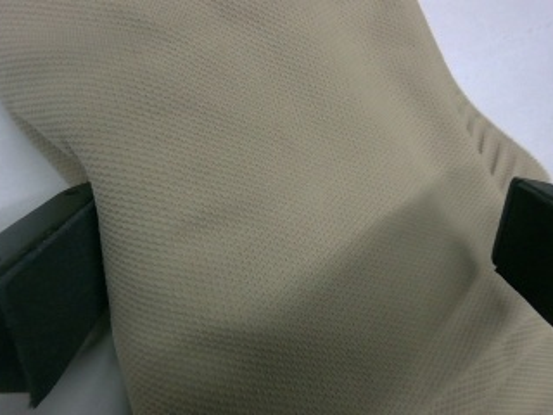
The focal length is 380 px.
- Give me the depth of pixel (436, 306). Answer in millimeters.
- Roughly 87 millimeters.
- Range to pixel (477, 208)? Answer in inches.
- Roughly 4.0 inches.
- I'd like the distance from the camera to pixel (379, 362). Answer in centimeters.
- Roughly 7.8 centimeters.
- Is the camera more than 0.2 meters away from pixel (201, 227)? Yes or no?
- No.
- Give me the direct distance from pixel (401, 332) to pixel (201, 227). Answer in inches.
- Roughly 1.9 inches.
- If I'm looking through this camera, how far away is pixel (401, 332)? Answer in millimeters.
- Roughly 82 millimeters.
